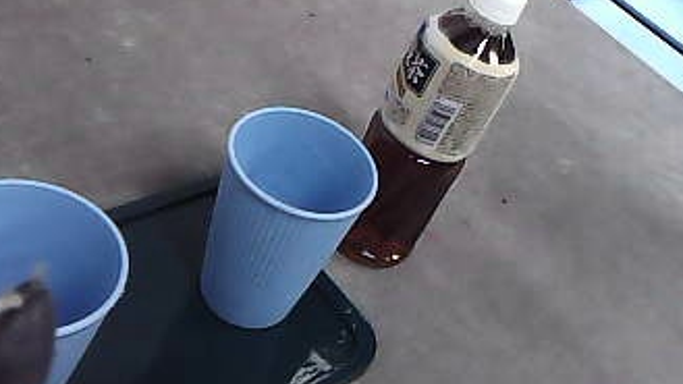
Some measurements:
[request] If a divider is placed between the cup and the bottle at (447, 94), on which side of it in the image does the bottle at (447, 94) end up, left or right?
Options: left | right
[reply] right
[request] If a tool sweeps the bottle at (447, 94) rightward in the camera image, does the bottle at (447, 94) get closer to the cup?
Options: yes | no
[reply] no
